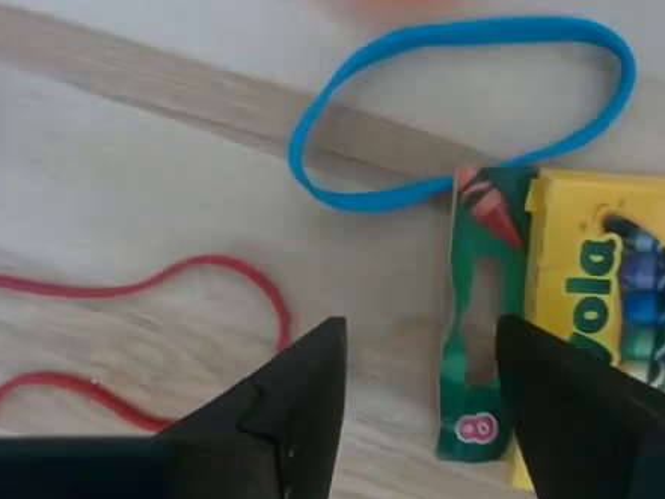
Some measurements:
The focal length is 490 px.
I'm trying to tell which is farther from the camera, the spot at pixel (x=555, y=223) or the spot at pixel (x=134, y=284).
Of the spot at pixel (x=555, y=223) and the spot at pixel (x=134, y=284), the one with the larger depth is the spot at pixel (x=134, y=284).
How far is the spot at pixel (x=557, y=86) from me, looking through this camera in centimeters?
The spot at pixel (x=557, y=86) is at a depth of 10.6 cm.
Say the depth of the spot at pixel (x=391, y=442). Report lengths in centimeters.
The spot at pixel (x=391, y=442) has a depth from the camera of 12.2 cm.
